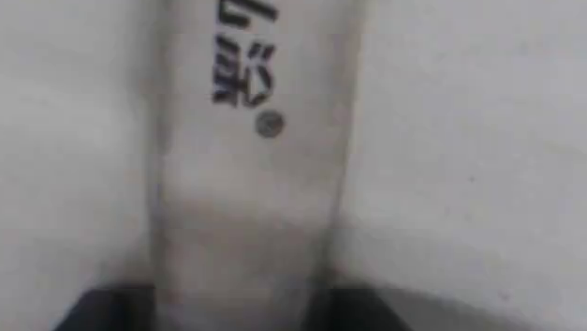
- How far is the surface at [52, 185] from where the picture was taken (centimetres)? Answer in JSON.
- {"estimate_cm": 11.0}
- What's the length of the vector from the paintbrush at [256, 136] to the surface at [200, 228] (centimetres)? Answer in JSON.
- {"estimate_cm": 1.4}
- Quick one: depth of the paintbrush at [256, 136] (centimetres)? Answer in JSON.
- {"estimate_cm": 10.1}
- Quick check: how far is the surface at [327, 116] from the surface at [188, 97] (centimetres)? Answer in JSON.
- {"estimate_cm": 1.7}
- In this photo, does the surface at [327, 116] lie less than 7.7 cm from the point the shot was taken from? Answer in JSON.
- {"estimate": false}
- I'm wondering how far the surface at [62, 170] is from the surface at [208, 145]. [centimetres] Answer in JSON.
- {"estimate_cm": 2.2}
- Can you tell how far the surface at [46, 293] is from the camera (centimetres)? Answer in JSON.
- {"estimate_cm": 11.4}
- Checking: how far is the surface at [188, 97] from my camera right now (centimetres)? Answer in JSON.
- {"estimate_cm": 10.0}
